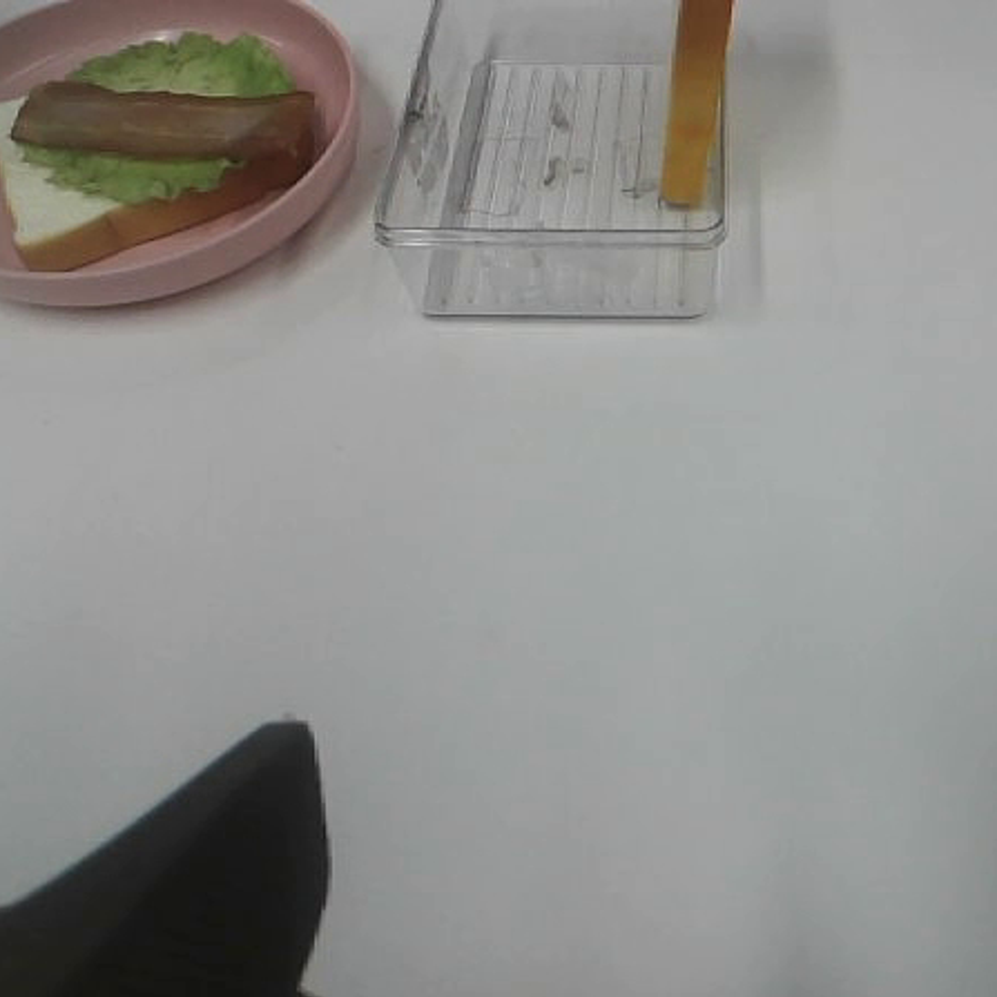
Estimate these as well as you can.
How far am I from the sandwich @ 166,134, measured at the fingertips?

I estimate 43.4 cm.

